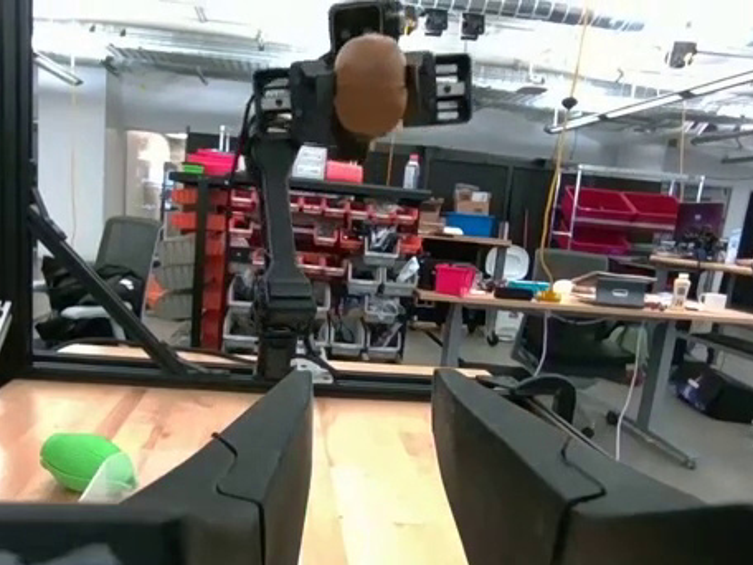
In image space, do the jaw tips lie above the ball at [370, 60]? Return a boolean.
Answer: False
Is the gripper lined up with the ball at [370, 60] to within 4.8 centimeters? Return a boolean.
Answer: False
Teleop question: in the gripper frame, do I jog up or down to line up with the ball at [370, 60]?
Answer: Up
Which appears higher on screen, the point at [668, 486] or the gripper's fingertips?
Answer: The gripper's fingertips
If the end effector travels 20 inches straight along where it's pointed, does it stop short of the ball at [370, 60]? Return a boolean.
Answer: False
